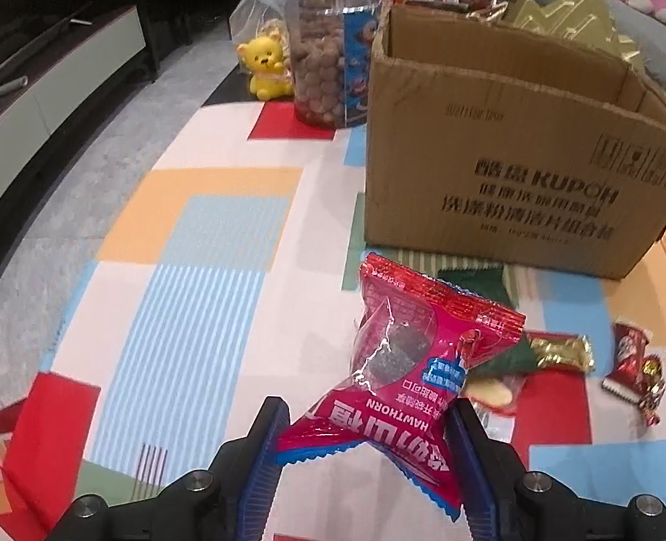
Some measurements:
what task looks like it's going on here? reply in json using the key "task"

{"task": "picking up a snack packet from the table"}

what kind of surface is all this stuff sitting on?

it's on a table covered with a colorful patchwork-style cloth.

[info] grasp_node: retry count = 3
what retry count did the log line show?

3 retries

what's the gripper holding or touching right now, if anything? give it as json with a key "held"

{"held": "pink hawthorn snack packet"}

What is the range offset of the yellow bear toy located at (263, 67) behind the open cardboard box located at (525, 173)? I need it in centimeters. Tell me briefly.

21.6 cm, approximately.

